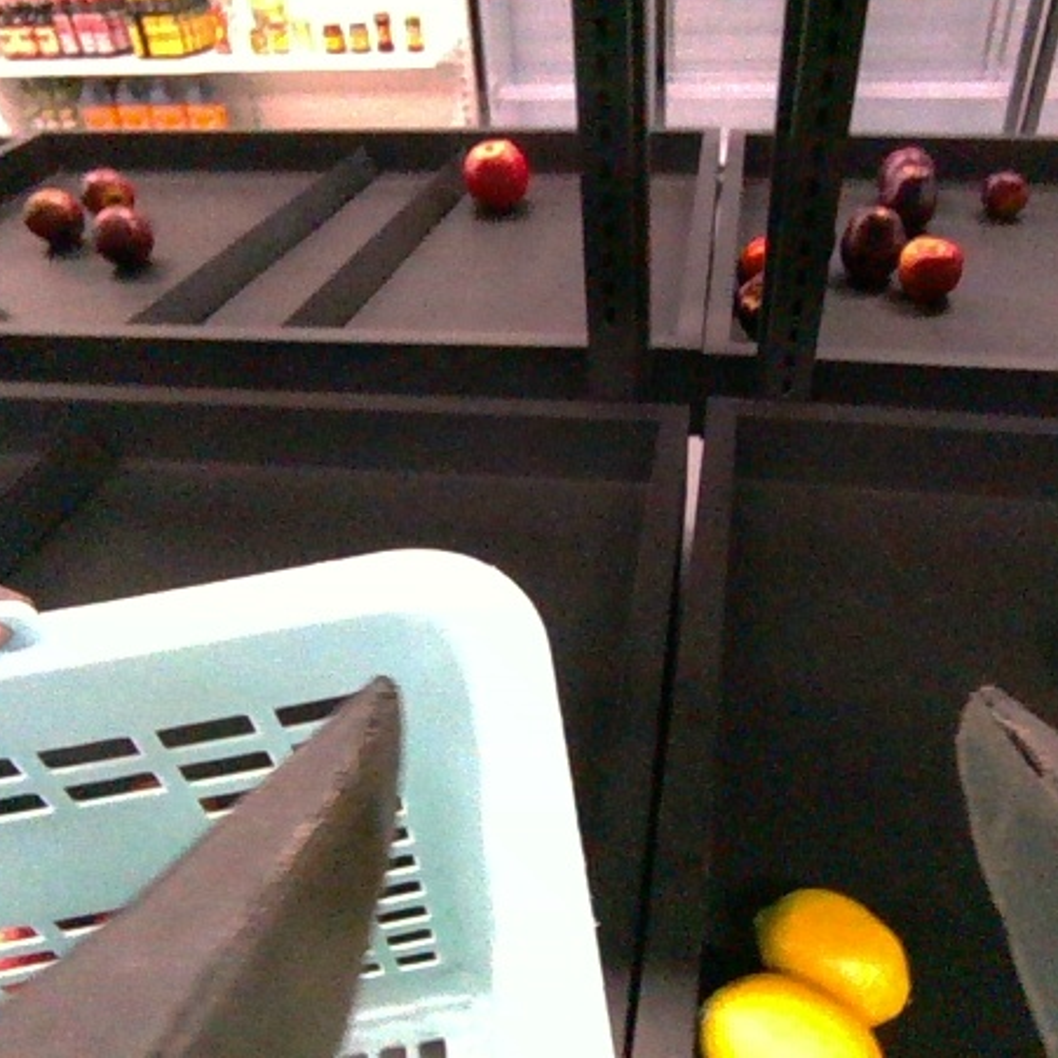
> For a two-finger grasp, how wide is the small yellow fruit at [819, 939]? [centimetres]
4.9 centimetres
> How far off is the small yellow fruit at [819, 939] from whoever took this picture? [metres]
0.476 metres
